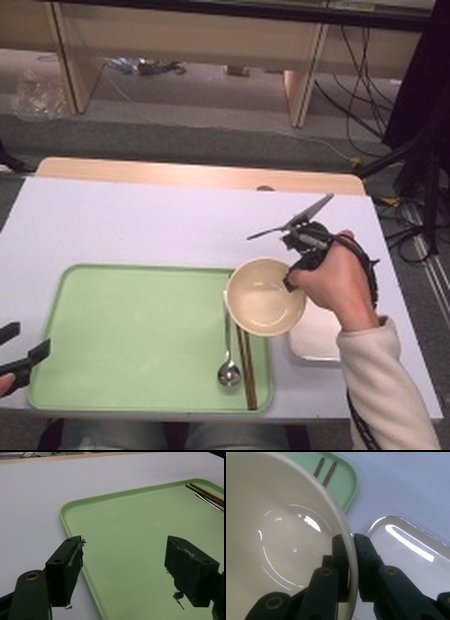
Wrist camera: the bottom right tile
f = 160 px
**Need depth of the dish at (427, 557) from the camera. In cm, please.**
about 21.2 centimetres

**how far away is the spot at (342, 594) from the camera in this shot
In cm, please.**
about 7.7 centimetres

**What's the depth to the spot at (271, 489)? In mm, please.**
about 134 millimetres

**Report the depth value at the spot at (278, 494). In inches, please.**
about 5.6 inches

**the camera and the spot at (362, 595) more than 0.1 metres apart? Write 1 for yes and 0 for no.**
0

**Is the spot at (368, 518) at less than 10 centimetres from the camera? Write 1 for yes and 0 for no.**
0

